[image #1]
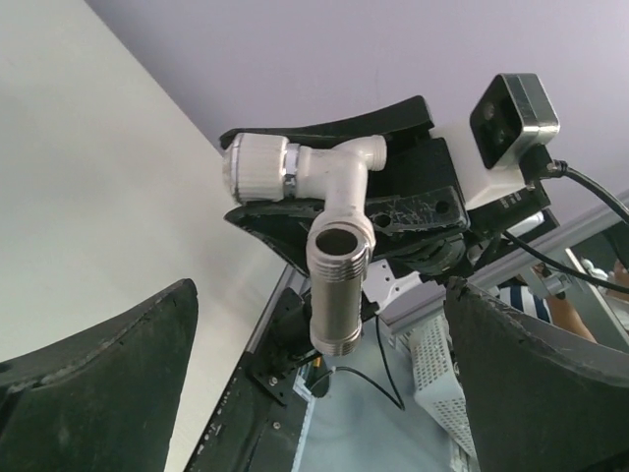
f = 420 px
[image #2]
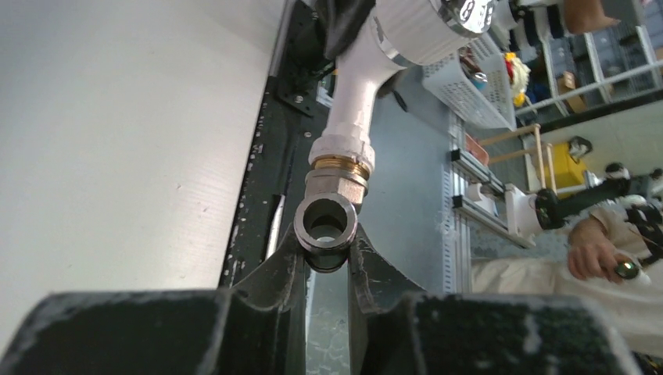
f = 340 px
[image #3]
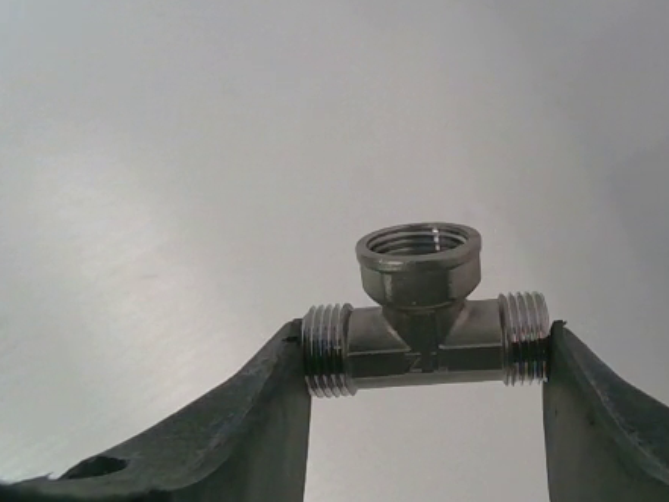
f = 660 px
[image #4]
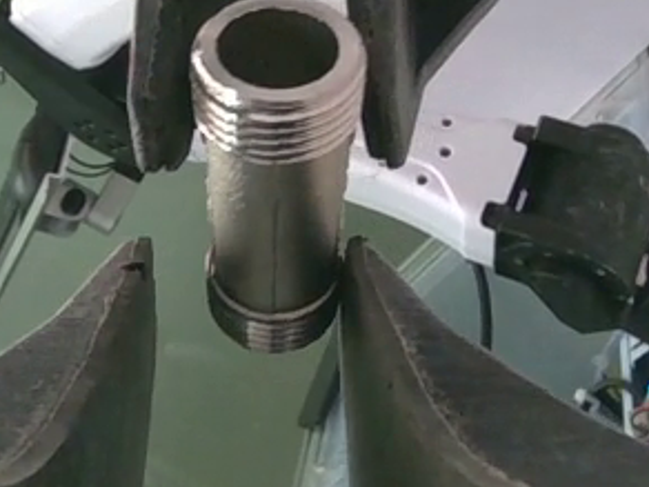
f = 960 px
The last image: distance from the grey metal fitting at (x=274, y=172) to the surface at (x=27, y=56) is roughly 414 millimeters
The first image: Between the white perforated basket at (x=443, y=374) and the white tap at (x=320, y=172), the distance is 699 millimeters.
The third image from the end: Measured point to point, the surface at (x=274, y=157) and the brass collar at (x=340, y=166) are 338 millimeters apart.
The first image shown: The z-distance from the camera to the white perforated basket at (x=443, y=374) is 799 millimeters.
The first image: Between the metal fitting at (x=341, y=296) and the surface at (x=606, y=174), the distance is 790 millimeters.
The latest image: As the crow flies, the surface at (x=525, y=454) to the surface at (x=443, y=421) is 10 millimeters.
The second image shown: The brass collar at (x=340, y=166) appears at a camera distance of 130 millimeters.
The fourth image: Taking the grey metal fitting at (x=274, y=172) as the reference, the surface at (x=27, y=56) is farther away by 376 millimeters.
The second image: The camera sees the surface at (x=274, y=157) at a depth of 456 millimeters.
